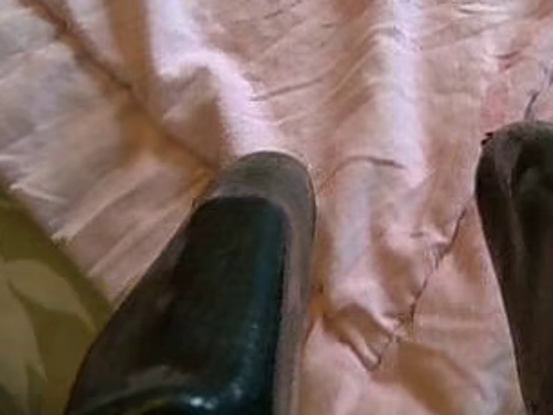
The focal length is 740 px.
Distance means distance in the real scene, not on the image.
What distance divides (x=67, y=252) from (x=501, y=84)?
0.162 meters

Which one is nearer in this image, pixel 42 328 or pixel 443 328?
pixel 443 328

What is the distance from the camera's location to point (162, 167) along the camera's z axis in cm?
25.8

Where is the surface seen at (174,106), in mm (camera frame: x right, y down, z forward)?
(-34, -34, 259)

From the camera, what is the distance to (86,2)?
0.901 feet

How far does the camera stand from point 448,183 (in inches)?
9.13

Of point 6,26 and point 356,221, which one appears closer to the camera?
point 356,221

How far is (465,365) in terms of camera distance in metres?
0.197

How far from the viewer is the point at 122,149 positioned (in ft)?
0.864

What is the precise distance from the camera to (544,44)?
0.842ft

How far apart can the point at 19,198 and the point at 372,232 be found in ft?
0.407

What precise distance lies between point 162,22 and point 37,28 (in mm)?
43

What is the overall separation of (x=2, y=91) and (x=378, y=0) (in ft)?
0.444

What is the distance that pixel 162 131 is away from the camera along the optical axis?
26.2 cm

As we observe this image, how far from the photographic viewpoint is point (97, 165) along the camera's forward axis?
263 millimetres

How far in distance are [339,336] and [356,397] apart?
0.066ft

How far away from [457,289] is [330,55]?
103 mm

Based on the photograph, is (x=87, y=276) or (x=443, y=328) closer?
(x=443, y=328)

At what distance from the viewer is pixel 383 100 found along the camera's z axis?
0.250 m

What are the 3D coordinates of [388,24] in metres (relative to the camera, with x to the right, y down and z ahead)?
(0.041, -0.067, 0.266)

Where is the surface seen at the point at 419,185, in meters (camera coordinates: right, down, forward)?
(0.046, -0.007, 0.233)
